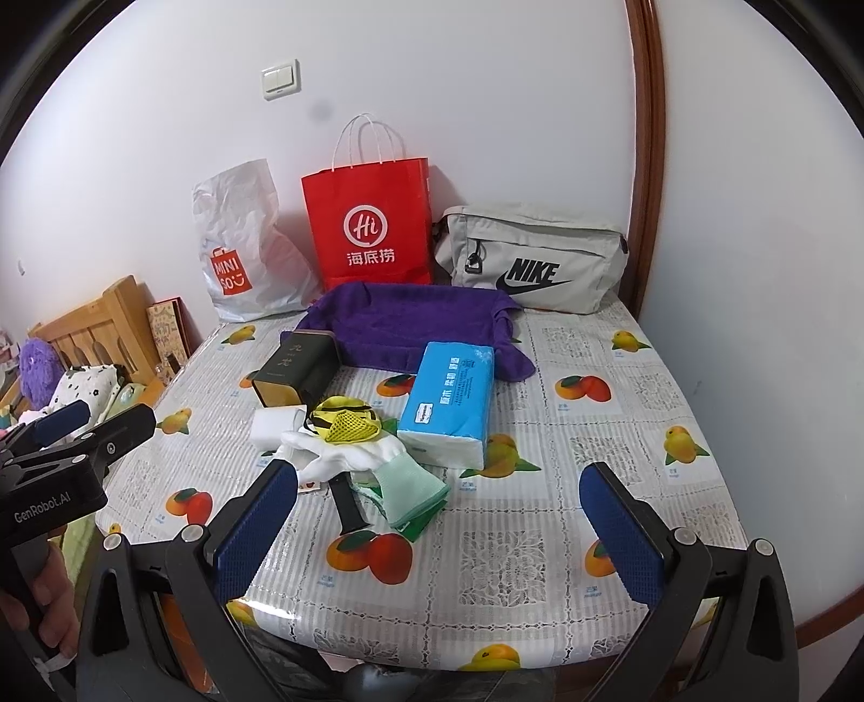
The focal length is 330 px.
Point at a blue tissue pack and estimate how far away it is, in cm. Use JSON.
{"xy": [451, 408], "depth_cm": 34.2}
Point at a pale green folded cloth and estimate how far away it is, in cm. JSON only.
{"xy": [413, 489], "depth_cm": 29.6}
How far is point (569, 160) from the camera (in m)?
0.588
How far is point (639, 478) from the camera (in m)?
0.313
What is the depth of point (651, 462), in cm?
32.7
